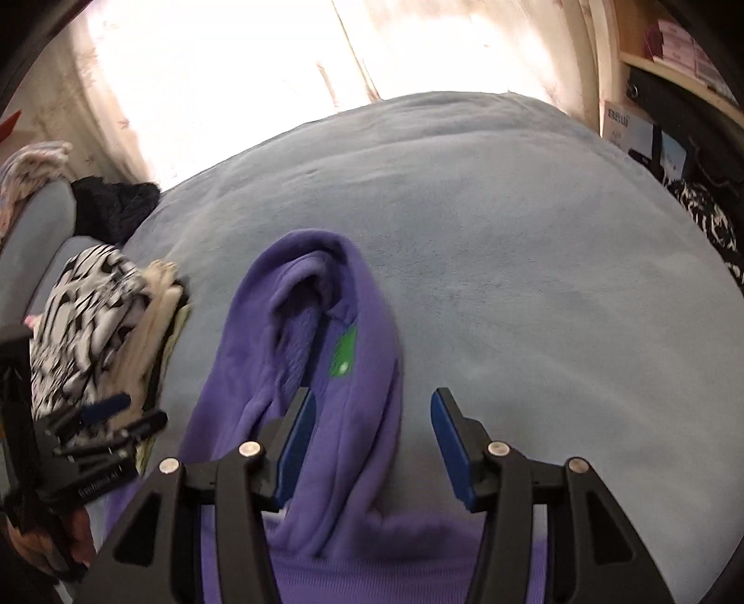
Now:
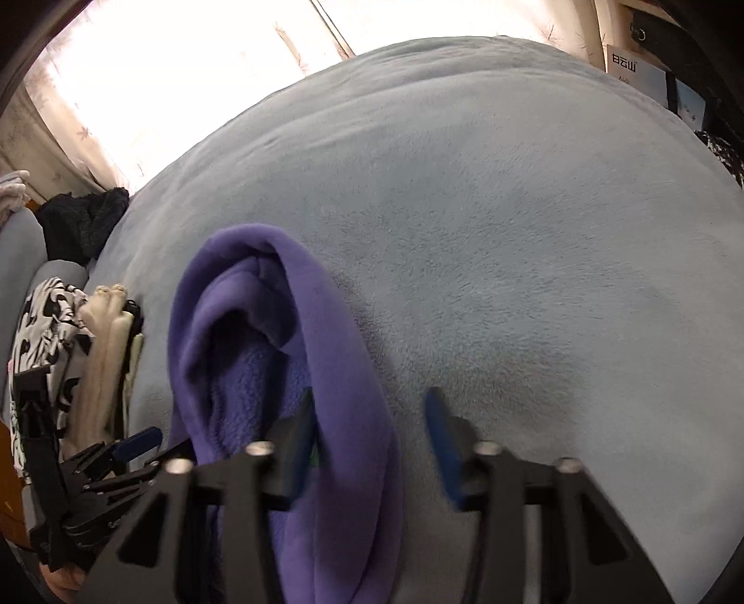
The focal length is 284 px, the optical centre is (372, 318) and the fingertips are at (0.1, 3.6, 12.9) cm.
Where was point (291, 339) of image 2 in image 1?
[337, 303]
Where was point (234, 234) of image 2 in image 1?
[311, 233]
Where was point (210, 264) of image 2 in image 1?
[289, 249]
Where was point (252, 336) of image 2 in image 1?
[312, 298]
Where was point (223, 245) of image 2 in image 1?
[303, 238]
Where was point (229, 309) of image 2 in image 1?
[310, 275]
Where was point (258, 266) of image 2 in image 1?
[324, 256]
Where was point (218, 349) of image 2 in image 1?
[288, 303]
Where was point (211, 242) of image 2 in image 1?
[292, 235]
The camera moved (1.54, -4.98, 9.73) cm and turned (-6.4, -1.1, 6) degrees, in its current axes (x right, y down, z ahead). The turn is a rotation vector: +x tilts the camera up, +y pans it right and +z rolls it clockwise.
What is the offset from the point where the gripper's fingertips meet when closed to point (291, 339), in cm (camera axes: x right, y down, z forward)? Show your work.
In image 1: (337, 303)
Lens distortion: small
With the camera's turn undone = (337, 303) rotated by (6.4, 1.1, -6) degrees = (339, 275)
Shift in y = 275 − 339 = -64 px
Pixels from centre = 275 − 318 = -43 px
Depth = (focal length × move down − pixels from centre × move ahead) / shift = (284 × (-4.98) − (-43) × 9.73) / (-64) = (-1414.32 − (-418.39)) / (-64) = -995.93 / (-64) = 15.6 cm
Right of the camera = (x − centre x) × depth / focal length = (291 − 372) × 15.6 / 284 = -4.4 cm
Down from the camera = (y − centre y) × depth / focal length = (339 − 318) × 15.6 / 284 = 1.2 cm
Offset = (right, down, depth) − fingertips = (-4.4, 1.2, 15.6) − (0.1, 3.6, 12.9) = (-4.5, -2.4, 2.7) cm
Between the fingers? no
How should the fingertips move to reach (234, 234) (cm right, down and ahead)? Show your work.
In image 1: (311, 233)
Lens distortion: too large to triangulate
Estimated depth ≈ 13.1 cm
Right of the camera ≈ -7.2 cm
Down from the camera ≈ -4.4 cm
Offset = (right, down, depth) − fingertips = (-7.2, -4.4, 13.1) − (0.1, 3.6, 12.9) = (-7.3, -8.0, 0.2) cm
Between the fingers? no
